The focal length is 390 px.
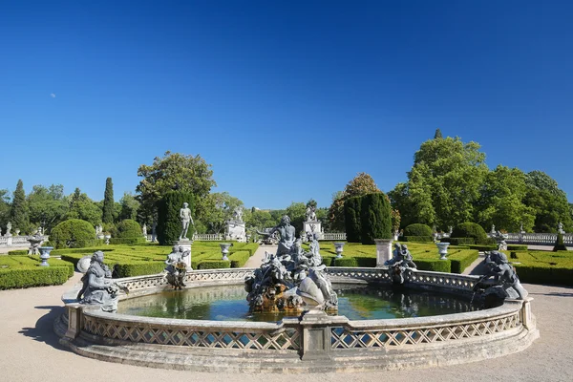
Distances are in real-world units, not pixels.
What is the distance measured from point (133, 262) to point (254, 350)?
47.6ft

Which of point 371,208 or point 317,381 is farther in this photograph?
point 371,208

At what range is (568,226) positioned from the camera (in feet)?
198

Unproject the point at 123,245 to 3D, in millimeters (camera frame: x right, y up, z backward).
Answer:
(-14698, -4957, -34844)

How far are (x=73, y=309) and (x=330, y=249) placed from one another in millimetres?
24711

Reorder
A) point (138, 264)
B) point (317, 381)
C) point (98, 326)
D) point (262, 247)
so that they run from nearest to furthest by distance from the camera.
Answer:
point (317, 381) → point (98, 326) → point (138, 264) → point (262, 247)

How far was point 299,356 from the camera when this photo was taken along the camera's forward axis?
693 cm

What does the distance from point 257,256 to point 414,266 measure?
16.7 m

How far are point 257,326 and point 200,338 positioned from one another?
44.2 inches

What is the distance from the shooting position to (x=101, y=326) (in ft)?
26.7

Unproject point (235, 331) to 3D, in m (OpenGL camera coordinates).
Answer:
(-0.95, -2.63, -7.20)

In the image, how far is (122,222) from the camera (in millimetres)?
50812

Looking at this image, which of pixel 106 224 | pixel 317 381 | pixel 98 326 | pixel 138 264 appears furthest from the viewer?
pixel 106 224

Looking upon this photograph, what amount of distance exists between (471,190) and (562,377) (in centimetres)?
4923

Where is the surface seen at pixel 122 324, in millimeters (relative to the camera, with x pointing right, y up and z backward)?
(-3278, -2667, -7727)

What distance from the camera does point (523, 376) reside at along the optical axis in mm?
6520

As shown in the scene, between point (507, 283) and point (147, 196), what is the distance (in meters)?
52.4

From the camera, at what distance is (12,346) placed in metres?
8.51

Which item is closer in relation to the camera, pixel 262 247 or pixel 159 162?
pixel 262 247

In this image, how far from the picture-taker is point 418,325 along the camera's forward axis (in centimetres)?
725

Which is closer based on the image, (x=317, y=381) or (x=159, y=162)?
(x=317, y=381)

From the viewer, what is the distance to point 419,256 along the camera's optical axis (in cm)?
2462

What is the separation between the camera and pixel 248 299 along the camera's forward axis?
41.6 feet
